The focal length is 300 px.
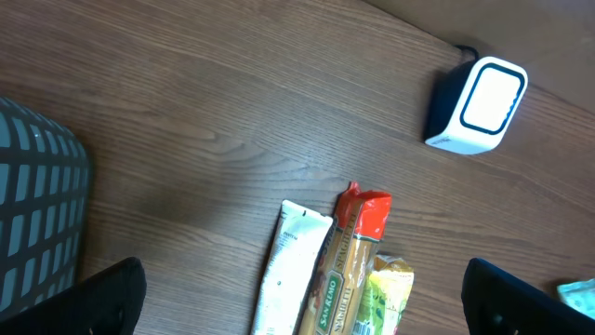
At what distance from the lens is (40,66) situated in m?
0.346

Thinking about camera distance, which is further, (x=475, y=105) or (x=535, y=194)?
(x=535, y=194)

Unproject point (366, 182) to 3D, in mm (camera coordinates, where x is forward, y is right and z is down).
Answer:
(439, 98, 21)

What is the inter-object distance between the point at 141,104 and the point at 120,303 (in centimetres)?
34.5

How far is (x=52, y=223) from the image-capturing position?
26.7cm

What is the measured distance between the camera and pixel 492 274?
0.251ft

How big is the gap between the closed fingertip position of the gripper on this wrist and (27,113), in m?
0.269

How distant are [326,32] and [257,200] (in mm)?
254

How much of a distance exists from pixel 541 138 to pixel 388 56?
0.313 m

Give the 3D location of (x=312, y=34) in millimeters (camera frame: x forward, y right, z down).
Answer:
(421, 19, -187)

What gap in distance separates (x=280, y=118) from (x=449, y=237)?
0.321 meters

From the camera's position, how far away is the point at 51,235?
26.8 centimetres

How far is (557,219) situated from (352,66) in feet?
1.472

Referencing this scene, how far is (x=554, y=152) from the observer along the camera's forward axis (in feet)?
1.702

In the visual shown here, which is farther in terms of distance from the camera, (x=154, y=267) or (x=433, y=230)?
(x=433, y=230)

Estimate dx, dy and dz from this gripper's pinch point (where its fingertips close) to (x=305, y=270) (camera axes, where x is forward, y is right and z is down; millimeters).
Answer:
(285, 9, 94)

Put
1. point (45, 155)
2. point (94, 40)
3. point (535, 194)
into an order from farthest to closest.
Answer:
1. point (535, 194)
2. point (94, 40)
3. point (45, 155)

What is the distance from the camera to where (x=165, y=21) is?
1.237 ft

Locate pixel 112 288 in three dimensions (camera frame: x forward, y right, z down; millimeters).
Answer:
(77, -48, 31)

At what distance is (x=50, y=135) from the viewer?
0.846 ft

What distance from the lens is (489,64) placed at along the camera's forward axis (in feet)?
1.247

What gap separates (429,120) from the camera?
0.458 m

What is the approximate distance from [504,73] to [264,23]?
12.64 inches

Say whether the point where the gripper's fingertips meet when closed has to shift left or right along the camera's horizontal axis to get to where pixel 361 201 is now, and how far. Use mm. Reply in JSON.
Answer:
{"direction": "right", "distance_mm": 78}

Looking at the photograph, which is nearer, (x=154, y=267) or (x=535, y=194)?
(x=154, y=267)

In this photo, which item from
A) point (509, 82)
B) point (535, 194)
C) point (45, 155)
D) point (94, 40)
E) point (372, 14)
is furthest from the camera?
point (535, 194)

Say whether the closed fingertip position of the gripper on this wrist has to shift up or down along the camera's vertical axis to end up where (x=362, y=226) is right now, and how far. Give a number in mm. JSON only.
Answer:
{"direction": "down", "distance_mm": 37}
